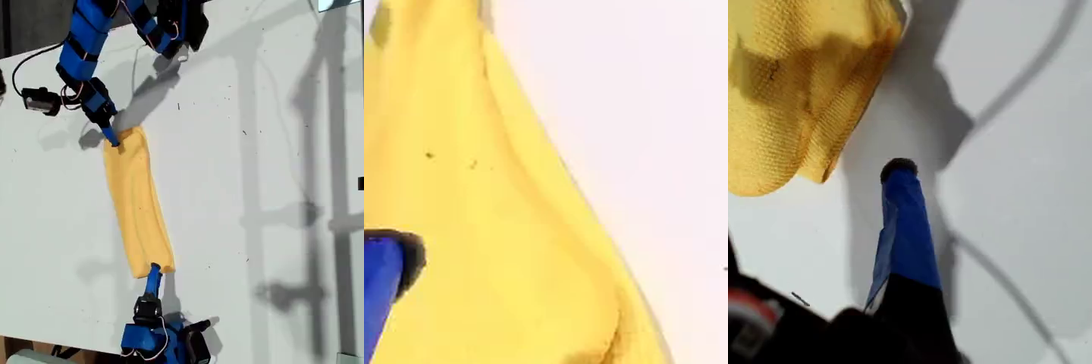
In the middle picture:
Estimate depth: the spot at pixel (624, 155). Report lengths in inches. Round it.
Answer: The camera is 10 inches from the spot at pixel (624, 155).
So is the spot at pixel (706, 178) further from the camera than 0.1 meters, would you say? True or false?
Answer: true
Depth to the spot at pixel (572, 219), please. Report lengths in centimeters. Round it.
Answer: It's roughly 25 centimeters from the lens.
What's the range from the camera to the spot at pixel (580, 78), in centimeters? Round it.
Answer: Approximately 30 centimeters.
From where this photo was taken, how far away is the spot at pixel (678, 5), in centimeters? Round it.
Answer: It's 27 centimeters away.
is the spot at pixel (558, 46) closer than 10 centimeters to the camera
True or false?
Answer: false
